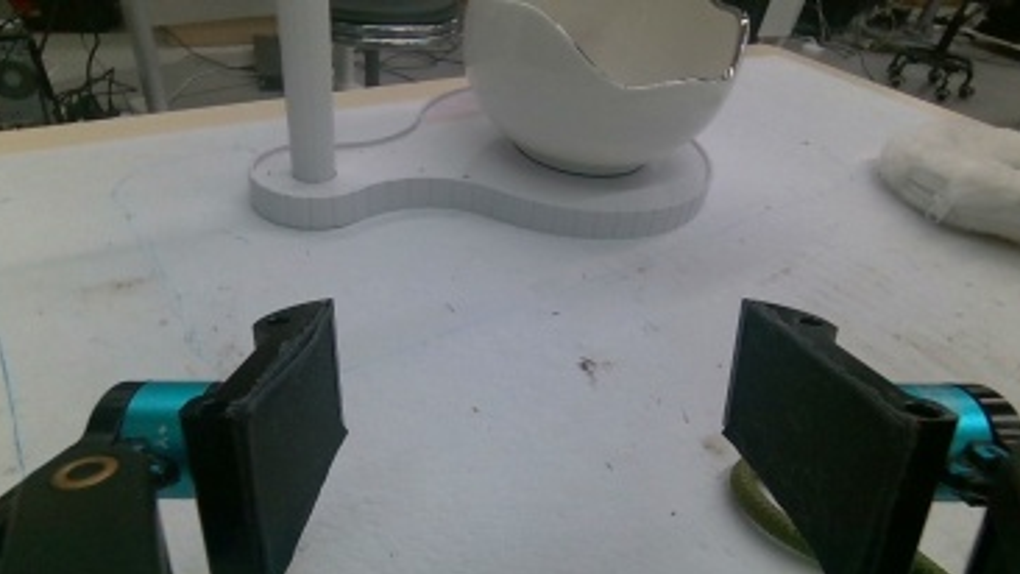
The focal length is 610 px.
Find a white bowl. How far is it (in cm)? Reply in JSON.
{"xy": [603, 76], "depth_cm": 25.1}
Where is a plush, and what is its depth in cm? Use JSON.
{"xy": [976, 174], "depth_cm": 34.5}
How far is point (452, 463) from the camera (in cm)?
18.1
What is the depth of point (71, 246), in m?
0.238
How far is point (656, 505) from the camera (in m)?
0.179
